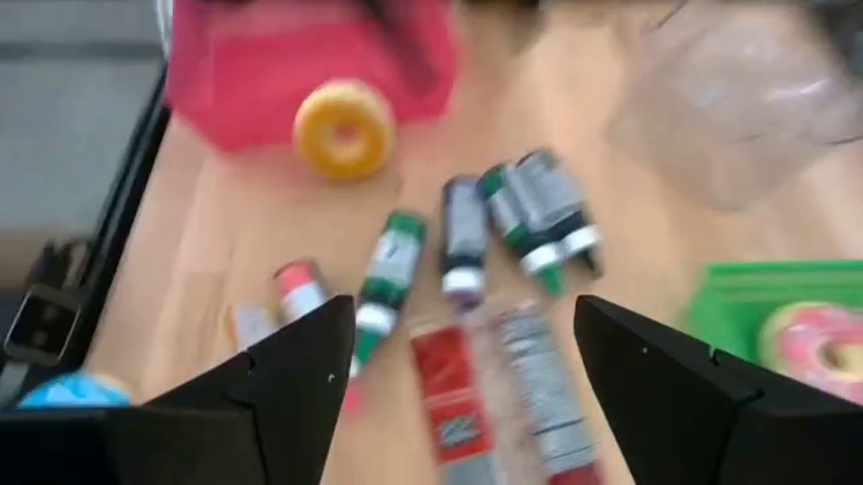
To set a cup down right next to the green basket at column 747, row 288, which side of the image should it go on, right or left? right
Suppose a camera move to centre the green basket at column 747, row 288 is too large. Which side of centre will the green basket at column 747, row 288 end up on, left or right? left
